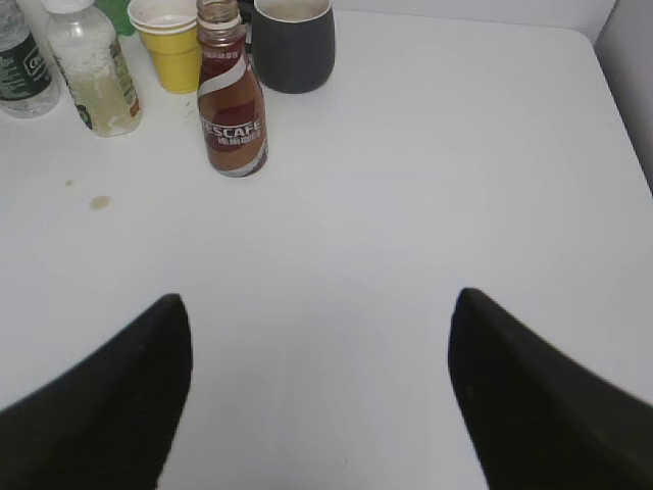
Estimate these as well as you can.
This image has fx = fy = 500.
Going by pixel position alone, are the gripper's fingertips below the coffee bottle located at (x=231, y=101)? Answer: Yes.
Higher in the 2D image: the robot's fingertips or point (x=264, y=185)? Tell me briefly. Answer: Point (x=264, y=185) is higher in the 2D image.
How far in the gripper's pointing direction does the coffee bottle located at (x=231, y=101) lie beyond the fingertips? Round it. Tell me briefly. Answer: 30cm or so.
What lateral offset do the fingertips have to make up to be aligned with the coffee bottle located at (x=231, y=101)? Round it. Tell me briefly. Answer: For the coffee bottle located at (x=231, y=101): 7cm to the left.
